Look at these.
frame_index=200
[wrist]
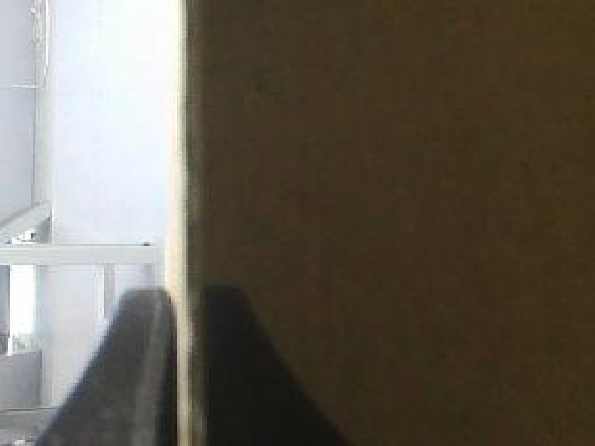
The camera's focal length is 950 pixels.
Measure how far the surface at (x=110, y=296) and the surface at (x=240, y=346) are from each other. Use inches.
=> From the surface at (x=110, y=296) to the surface at (x=240, y=346) it is 141.2 in.
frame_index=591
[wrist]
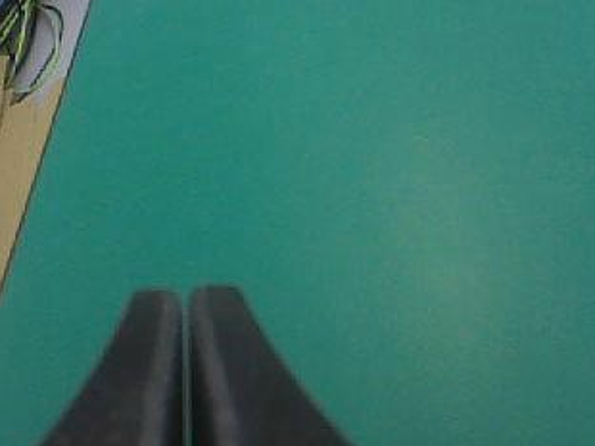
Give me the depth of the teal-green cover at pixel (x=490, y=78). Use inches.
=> From where the picture was taken, the teal-green cover at pixel (x=490, y=78) is about 13.4 in away.
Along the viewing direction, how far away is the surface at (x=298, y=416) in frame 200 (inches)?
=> In camera coordinates, the surface at (x=298, y=416) in frame 200 has a depth of 3.5 in.
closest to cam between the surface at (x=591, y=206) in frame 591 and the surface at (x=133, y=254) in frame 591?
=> Of the surface at (x=591, y=206) in frame 591 and the surface at (x=133, y=254) in frame 591, nearest the camera position is the surface at (x=591, y=206) in frame 591.
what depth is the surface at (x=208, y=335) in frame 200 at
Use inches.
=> The photo places the surface at (x=208, y=335) in frame 200 at a depth of 4.1 in.
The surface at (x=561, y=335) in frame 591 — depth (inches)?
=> The z-distance from the camera to the surface at (x=561, y=335) in frame 591 is 11.4 in.
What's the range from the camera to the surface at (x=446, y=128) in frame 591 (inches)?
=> The z-distance from the camera to the surface at (x=446, y=128) in frame 591 is 13.4 in.
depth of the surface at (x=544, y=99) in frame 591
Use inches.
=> From the lens, the surface at (x=544, y=99) in frame 591 is about 12.9 in away.
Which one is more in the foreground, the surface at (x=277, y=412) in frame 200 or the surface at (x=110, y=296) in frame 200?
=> Looking at the surface at (x=277, y=412) in frame 200 and the surface at (x=110, y=296) in frame 200, what sits nearer the lens is the surface at (x=277, y=412) in frame 200.
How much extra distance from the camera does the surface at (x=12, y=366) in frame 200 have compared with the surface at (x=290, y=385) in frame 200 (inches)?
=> The camera's distance to the surface at (x=12, y=366) in frame 200 is greater than its distance to the surface at (x=290, y=385) in frame 200 by 176.5 in.
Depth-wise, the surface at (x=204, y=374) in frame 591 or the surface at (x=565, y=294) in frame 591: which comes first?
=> From the camera's viewpoint, the closer of the surface at (x=204, y=374) in frame 591 and the surface at (x=565, y=294) in frame 591 is the surface at (x=204, y=374) in frame 591.
